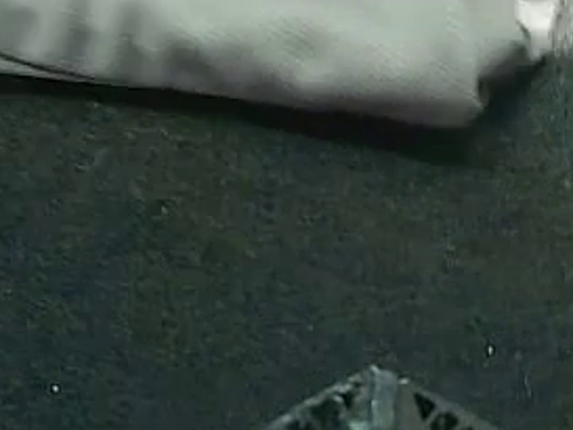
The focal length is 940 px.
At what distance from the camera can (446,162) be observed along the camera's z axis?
228mm

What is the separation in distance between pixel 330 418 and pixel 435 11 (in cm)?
12.8

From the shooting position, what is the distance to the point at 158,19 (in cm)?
23.1

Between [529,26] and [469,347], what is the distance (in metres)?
0.081

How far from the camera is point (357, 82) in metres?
0.228

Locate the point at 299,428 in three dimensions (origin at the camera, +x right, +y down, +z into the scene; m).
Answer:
(0.001, 0.027, 0.121)

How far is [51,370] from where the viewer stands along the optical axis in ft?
0.814

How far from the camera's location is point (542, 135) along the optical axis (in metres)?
0.225

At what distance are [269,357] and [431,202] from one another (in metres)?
0.057

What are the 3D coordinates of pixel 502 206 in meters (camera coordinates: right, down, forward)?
(0.053, -0.002, 0.228)

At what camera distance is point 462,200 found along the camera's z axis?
0.229m

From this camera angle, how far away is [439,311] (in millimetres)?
234

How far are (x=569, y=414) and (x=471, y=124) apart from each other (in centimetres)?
7.9

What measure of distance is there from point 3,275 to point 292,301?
0.229 ft

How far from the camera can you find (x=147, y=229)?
0.786ft

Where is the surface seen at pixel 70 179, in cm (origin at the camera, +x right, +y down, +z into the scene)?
(-5.1, -0.8, 24.0)

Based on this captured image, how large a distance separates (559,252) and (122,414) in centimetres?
11.7

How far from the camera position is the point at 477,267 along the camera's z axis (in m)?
0.232
